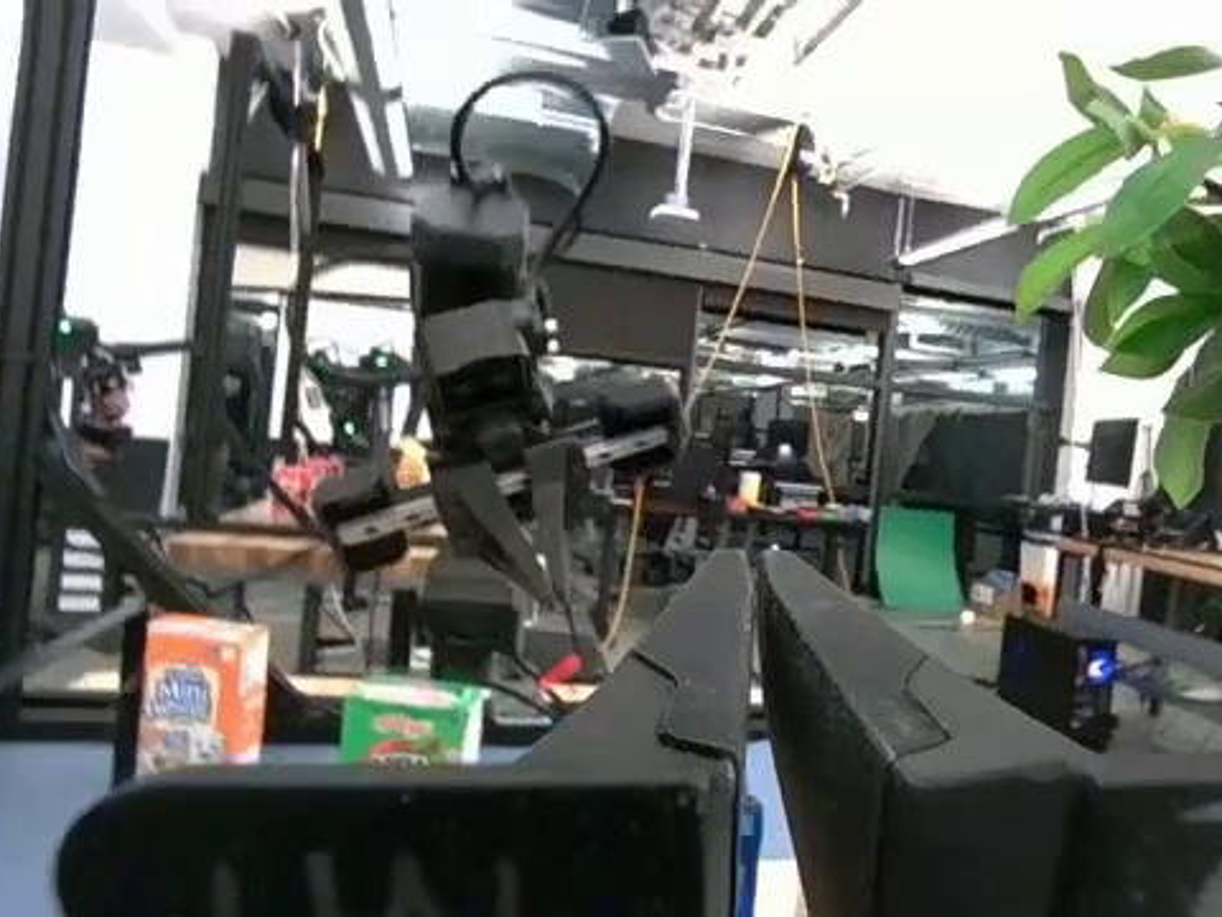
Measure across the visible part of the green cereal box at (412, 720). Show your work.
Actual size: about 7.9 cm
Edges: (344, 720), (482, 720)
Apparent size = 482 - 344 = 138 px
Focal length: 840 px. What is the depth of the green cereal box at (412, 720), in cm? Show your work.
Distance from the camera = focal length * actual size / apparent size = 840 * 7.9 / 138 = 48.1 cm
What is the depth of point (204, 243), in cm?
379.5
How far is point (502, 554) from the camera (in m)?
0.384
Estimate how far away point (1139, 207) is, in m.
0.206
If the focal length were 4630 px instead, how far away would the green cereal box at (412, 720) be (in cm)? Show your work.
Distance from the camera = focal length * actual size / apparent size = 4630 * 7.9 / 138 = 265.1 cm
